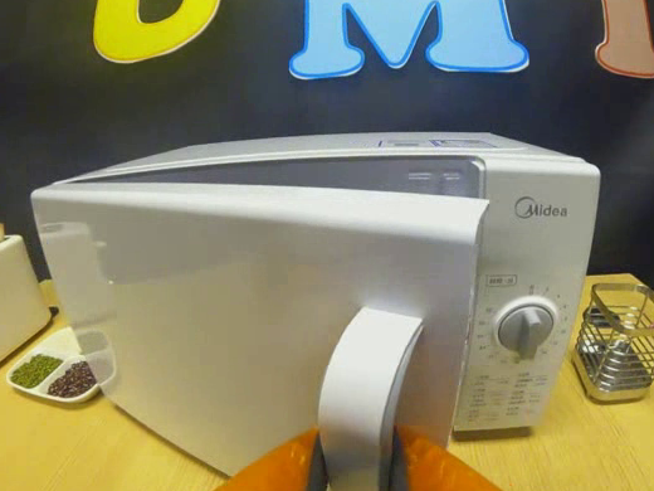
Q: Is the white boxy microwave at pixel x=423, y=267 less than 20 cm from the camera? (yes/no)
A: Yes
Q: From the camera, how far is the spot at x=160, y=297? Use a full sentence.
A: The estimated depth of the spot at x=160, y=297 from the camera is 17.9 cm.
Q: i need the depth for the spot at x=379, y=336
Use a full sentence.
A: The spot at x=379, y=336 is at a depth of 11.3 cm.
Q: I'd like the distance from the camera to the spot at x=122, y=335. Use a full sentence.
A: The distance from the camera to the spot at x=122, y=335 is 22.4 cm.
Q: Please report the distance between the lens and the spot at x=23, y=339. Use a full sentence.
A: The picture puts the spot at x=23, y=339 at a depth of 47.0 cm.
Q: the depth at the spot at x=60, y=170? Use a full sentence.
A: Looking through the camera, the spot at x=60, y=170 is about 66.3 cm away.
